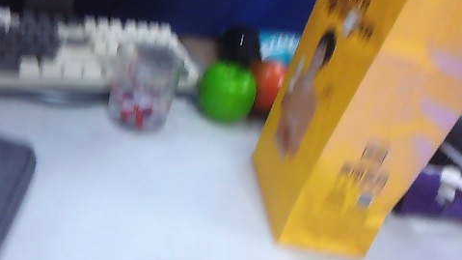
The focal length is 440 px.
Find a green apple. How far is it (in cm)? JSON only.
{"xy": [226, 84], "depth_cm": 57.7}
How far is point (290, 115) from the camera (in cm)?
44.8
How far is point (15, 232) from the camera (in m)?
0.35
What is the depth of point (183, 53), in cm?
65.8
